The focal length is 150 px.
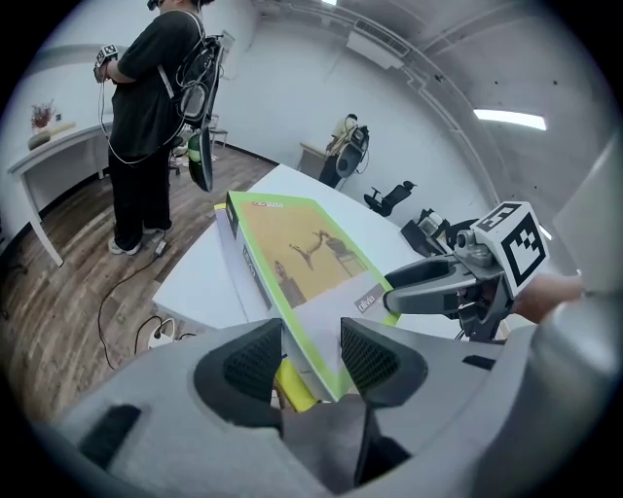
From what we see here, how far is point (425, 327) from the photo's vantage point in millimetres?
251

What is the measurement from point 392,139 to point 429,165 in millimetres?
1213

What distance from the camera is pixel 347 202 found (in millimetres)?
564

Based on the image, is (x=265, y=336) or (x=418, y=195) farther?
(x=418, y=195)

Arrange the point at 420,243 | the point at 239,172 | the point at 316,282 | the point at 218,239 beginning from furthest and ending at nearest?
the point at 239,172
the point at 420,243
the point at 218,239
the point at 316,282

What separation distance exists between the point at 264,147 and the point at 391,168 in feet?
9.772

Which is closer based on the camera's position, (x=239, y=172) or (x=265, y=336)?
(x=265, y=336)

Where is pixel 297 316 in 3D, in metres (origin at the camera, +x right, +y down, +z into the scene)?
(-0.011, 0.055, 0.109)

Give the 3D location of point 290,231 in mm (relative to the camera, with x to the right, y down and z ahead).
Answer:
(-26, -20, 182)

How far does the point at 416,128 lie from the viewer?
7.672ft

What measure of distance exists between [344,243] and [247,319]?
0.534ft

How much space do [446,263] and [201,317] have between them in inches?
11.24

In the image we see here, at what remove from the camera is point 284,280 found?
0.127 m

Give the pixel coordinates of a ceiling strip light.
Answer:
(511,120)

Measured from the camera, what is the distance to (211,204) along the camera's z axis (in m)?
1.328

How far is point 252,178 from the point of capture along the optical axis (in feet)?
7.022

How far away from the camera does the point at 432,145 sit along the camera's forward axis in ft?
8.150

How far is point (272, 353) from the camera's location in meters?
0.080
